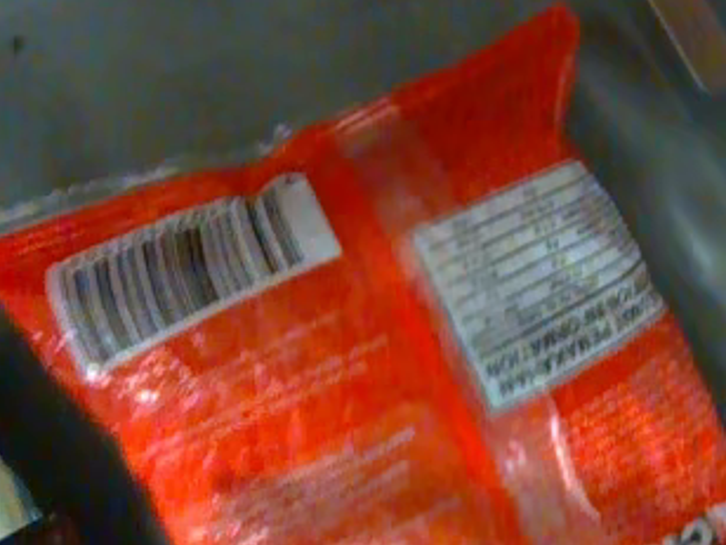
Does the spot at pixel 53,86 fall at a range of less than 7.1 cm from the camera?
No.

Depth of the spot at pixel 213,152 from the viewer, in centimetres? Use a full sentence.
From the lens, the spot at pixel 213,152 is about 16 cm away.

Pick the farther one: the spot at pixel 449,425 or the spot at pixel 503,20. Use a full sentence.
As for the spot at pixel 449,425 and the spot at pixel 503,20, the farther away is the spot at pixel 503,20.

How far off is the spot at pixel 243,414 from whoever took this picture, in centimetres? Use a full sentence.
The range from the camera to the spot at pixel 243,414 is 11 cm.

Tell me the distance between the spot at pixel 503,20 and the spot at pixel 606,345. (in centimetres) Use a full sentence.
The actual distance between the spot at pixel 503,20 and the spot at pixel 606,345 is close to 8 cm.

